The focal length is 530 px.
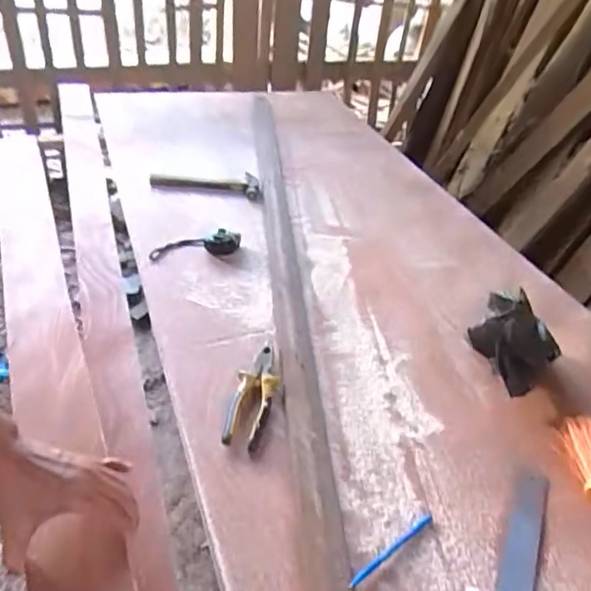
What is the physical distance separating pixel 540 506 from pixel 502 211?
5.162 feet

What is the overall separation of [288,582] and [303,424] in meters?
0.21

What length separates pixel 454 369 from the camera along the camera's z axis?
35.21 inches

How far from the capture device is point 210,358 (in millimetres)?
861

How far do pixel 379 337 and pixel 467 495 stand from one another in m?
0.31

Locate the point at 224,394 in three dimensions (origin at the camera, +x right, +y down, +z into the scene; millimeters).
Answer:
(-106, 148, 795)

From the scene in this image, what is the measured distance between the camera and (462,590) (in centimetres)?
60.2

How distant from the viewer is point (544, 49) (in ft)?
5.73

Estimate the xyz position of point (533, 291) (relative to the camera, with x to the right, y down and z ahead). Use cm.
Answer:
(46.3, -0.7, 103.7)

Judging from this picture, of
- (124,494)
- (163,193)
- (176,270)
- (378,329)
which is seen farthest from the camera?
(163,193)

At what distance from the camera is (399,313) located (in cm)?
101.8

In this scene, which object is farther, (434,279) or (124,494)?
(434,279)

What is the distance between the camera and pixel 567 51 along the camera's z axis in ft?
5.66

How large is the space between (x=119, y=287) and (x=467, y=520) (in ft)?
2.27

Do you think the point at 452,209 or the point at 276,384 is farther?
the point at 452,209

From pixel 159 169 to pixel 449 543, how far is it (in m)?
1.18

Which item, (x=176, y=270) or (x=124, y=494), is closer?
(x=124, y=494)

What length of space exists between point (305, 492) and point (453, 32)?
1.81m

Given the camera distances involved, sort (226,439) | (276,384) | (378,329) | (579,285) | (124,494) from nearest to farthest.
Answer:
(124,494), (226,439), (276,384), (378,329), (579,285)

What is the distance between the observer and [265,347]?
86.6cm

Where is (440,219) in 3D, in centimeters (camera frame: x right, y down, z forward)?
(34.4, -18.1, 126.8)

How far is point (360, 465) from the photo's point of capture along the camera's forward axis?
0.72 m

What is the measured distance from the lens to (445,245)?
1185 mm
